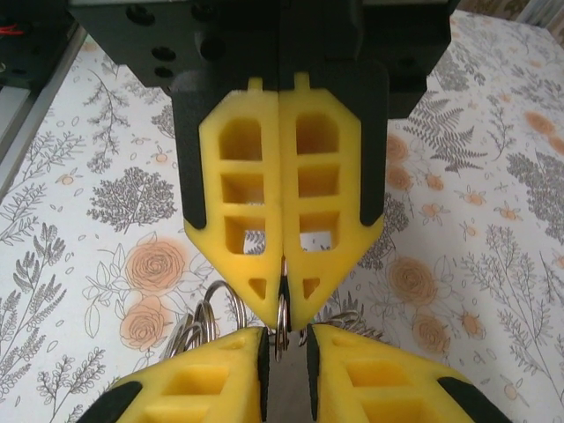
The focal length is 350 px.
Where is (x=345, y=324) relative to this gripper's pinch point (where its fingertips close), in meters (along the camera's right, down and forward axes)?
(0.042, 0.045, 0.149)

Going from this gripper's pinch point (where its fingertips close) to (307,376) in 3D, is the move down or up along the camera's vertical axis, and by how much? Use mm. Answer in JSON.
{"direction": "down", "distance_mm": 69}

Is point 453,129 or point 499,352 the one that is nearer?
point 499,352

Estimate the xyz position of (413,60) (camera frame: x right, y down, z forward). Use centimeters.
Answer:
(4.1, -4.8, 10.8)

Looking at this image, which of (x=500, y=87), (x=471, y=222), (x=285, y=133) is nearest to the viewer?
(x=285, y=133)

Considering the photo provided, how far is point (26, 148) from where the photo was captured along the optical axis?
0.270 m

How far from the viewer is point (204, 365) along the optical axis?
0.070m

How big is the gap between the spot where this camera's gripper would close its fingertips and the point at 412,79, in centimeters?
9.6

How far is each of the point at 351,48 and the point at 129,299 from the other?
0.209 meters

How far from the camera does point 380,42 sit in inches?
3.97

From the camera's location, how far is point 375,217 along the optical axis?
0.280ft

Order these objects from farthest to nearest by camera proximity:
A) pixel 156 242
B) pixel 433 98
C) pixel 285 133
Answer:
pixel 433 98
pixel 156 242
pixel 285 133

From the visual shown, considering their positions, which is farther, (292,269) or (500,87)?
(500,87)

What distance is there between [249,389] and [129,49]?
91 millimetres

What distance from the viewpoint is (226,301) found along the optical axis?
23.5cm

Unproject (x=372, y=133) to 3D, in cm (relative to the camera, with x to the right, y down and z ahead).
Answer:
(2.1, -1.9, 8.2)

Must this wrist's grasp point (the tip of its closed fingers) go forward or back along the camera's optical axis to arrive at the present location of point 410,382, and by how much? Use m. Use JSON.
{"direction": "back", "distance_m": 0.031}

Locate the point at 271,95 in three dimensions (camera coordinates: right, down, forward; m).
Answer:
(-0.003, -0.027, 0.081)

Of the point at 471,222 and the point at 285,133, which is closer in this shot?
the point at 285,133

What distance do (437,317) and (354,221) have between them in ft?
0.704

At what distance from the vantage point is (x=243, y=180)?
0.286 ft

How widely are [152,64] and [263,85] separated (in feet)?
0.134

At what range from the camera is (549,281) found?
0.300 m

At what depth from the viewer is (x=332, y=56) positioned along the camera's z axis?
0.259ft

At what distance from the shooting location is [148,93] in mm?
329

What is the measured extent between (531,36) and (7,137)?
75.7 cm

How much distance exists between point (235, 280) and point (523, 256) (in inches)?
12.59
